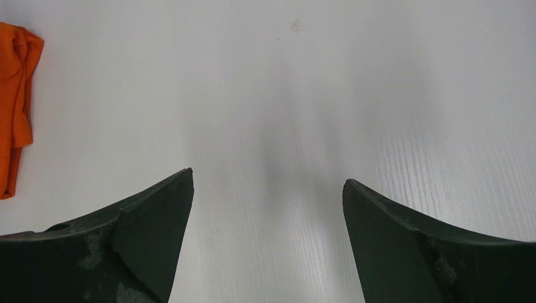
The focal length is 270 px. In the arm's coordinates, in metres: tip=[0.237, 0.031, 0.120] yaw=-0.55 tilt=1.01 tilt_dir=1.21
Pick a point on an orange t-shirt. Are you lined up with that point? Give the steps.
Orange t-shirt: at (14, 108)
Going straight down, the gripper lands at: (300, 182)
Error right in the image ≈ -0.359 m
Error up in the image ≈ 0.088 m
Image right, in the arm's axes = (cos(yaw), sin(yaw)) = (cos(-0.55), sin(-0.55)) = (0.853, -0.523)
Image up, in the arm's axes = (-sin(yaw), cos(yaw)) = (0.523, 0.853)
Move = error right × image right + error up × image up = -0.359 × (0.853, -0.523) + 0.088 × (0.523, 0.853) = (-0.260, 0.263) m
Goal = tip + move = (0.237, 0.031) + (-0.260, 0.263) = (-0.023, 0.294) m
Length of the move = √((-0.260)² + 0.263²) = 0.370 m
Lined up (within 0.02 m)? 0.370 ≥ 0.02, so no
